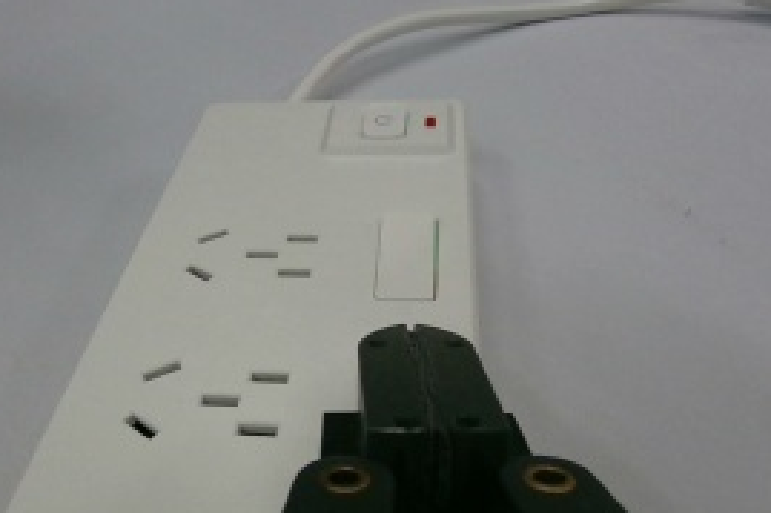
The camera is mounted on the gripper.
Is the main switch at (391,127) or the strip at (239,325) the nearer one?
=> The strip
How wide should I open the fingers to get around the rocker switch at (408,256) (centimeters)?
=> 1.3 cm
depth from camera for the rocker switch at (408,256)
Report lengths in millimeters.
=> 147 mm
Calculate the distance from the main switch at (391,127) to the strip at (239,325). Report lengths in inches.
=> 3.3 in
